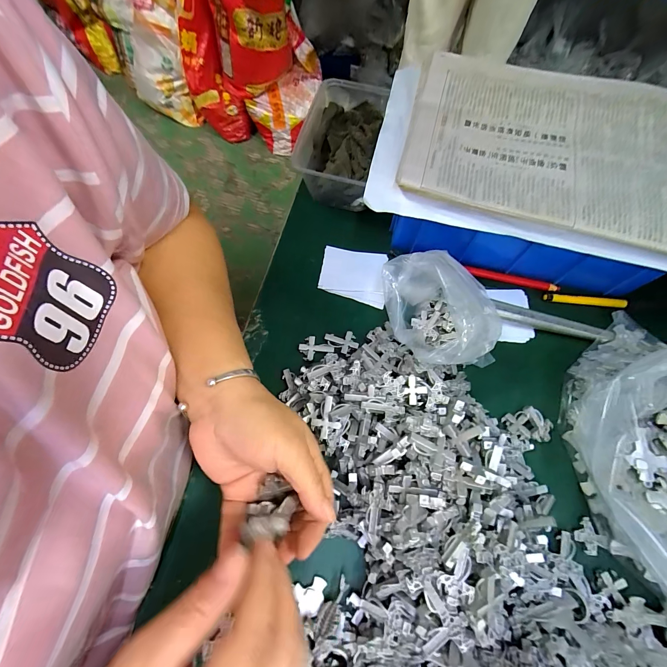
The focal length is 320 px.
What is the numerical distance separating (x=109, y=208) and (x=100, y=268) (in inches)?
1.38

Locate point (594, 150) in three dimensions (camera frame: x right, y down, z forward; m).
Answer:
(0.240, -0.168, 0.294)

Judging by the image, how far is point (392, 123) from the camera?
31.2 centimetres

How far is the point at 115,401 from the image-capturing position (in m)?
0.179

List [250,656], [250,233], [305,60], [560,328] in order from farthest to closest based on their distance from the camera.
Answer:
[305,60], [250,233], [560,328], [250,656]

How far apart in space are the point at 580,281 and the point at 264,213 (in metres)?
1.229

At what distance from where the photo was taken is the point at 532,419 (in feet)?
0.969

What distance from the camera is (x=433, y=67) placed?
1.081 ft

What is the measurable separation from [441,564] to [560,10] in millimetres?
1767

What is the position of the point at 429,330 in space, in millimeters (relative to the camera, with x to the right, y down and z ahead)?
(92, -3, 306)

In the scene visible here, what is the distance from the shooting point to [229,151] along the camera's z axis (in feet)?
5.134

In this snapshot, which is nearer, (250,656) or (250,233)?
(250,656)

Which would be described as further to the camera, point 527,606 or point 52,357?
point 527,606

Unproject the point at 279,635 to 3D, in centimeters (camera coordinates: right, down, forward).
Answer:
(-2.5, 14.2, 15.0)

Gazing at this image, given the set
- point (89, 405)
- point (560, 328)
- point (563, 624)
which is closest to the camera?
point (89, 405)

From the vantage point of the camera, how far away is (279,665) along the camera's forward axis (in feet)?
0.475

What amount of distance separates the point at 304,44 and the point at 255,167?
64.4 cm

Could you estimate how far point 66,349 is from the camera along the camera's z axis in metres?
0.156

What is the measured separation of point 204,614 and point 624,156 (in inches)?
17.99

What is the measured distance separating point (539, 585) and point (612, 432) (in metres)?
0.127

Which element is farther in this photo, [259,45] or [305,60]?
[305,60]

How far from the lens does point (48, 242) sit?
15.0 centimetres

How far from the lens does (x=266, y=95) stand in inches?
56.87
